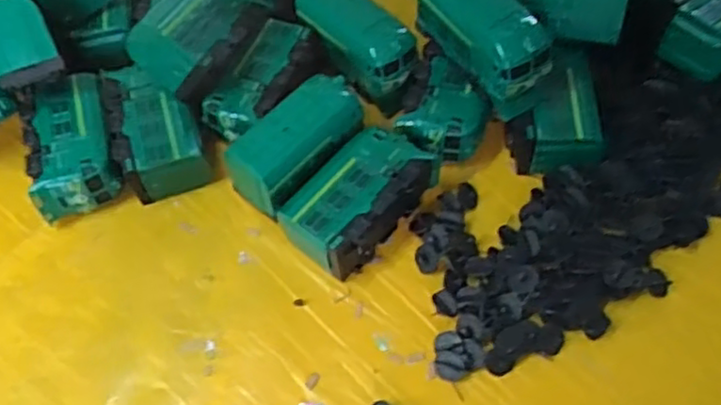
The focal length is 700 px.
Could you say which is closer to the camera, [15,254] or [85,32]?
[15,254]

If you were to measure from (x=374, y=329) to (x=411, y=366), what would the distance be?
32mm

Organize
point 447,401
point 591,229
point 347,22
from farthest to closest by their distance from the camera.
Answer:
point 347,22 > point 591,229 > point 447,401

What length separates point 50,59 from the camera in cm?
44.6

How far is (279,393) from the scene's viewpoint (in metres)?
0.395

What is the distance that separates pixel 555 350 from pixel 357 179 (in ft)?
0.496

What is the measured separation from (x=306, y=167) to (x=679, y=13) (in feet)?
0.846

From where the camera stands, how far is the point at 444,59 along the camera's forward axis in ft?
1.527

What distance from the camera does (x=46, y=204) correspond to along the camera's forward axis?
1.442 ft

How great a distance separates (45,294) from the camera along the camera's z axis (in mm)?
437

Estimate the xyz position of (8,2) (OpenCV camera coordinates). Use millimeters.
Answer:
(-217, -123, 432)

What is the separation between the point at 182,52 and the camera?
44.1 cm

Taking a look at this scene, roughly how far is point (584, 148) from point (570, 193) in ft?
0.095

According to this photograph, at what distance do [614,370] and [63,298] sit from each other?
32.8cm

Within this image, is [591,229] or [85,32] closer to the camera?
[591,229]

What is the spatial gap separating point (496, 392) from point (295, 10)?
0.955 feet

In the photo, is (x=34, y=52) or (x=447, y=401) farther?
(x=34, y=52)

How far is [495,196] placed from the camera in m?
0.451

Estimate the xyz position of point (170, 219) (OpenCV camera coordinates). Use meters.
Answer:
(-0.124, 0.011, 0.459)

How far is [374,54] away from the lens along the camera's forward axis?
0.464 m

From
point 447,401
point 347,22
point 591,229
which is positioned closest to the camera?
point 447,401

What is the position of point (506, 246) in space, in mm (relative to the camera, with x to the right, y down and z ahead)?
(89, 27, 426)

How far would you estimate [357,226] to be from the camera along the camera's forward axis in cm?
40.4
